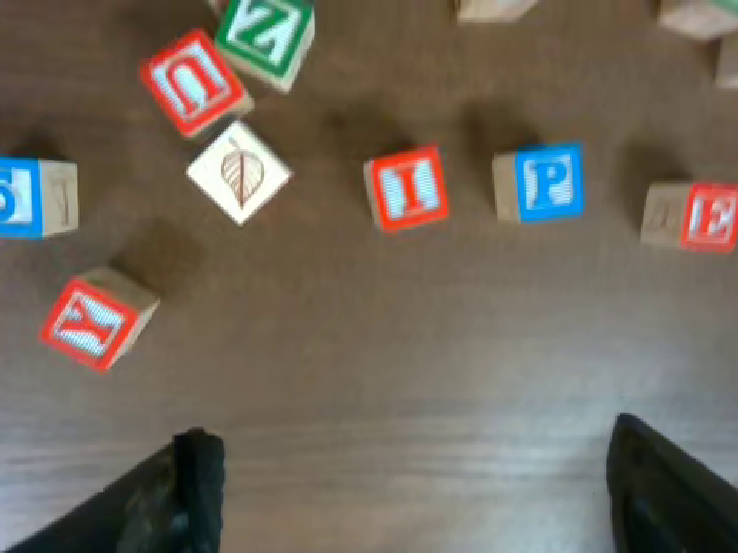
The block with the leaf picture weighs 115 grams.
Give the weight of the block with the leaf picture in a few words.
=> 115 grams
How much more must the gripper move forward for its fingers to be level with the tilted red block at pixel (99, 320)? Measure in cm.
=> About 10.5 cm.
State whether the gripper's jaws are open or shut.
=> Open, holding nothing
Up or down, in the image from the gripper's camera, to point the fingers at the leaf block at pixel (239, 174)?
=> The answer is up.
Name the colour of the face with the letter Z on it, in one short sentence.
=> The face with the letter Z is green.
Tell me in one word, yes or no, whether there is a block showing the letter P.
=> Yes
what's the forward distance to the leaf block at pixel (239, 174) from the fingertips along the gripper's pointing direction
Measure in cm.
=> I'd say 12.9 cm.
